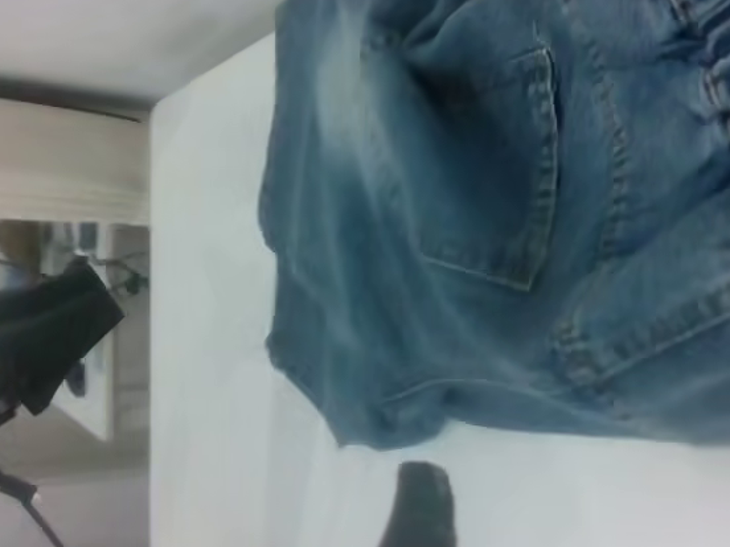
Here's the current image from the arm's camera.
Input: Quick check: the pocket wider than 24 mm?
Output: Yes.
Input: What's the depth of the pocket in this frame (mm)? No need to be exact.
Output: Roughly 345 mm.
